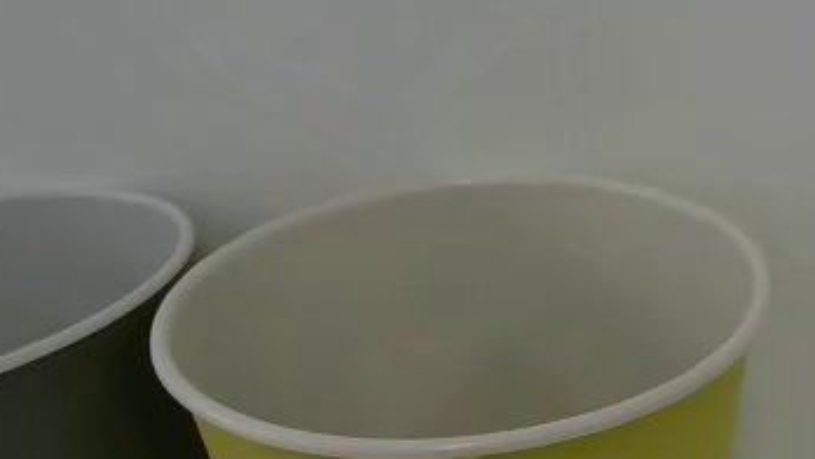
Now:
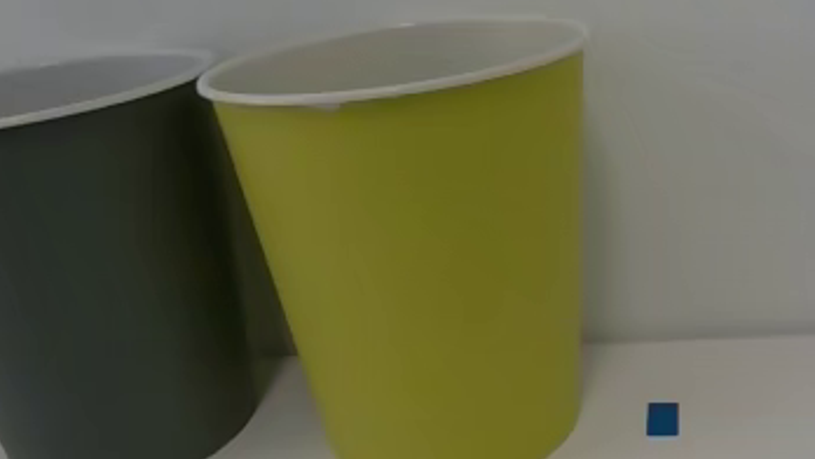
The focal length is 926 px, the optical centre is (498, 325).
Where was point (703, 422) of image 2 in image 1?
out of view
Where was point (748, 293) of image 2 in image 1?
out of view
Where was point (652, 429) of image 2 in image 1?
out of view
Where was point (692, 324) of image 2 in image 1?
out of view
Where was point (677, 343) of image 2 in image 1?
out of view
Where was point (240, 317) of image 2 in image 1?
out of view
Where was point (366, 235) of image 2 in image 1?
out of view
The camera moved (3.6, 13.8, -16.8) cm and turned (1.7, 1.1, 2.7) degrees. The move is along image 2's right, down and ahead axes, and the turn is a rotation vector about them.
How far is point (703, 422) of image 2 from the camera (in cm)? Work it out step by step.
Same point in image 1: out of view, so can't triangulate
Depth by eye ≈ 55.5 cm
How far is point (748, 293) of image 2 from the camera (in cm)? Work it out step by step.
Same point in image 1: out of view, so can't triangulate
Depth by eye ≈ 63.7 cm
